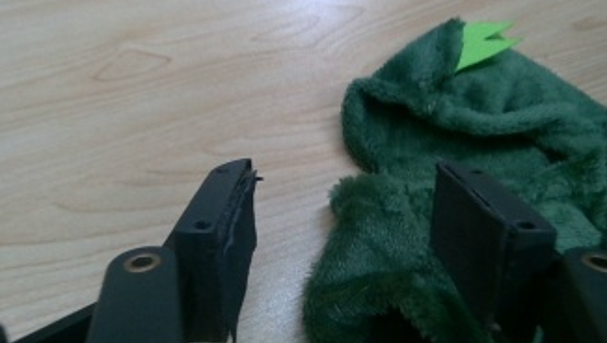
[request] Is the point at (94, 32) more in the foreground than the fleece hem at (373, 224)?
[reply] No.
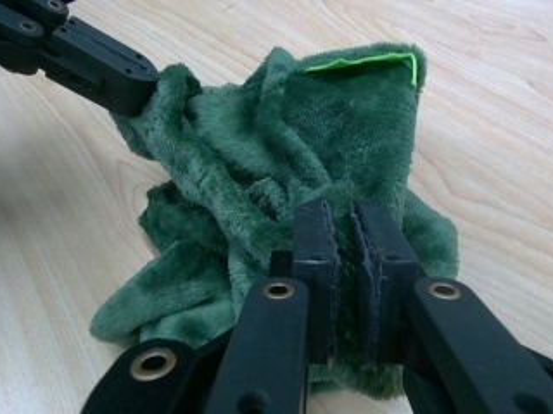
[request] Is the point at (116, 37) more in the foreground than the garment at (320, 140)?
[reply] No.
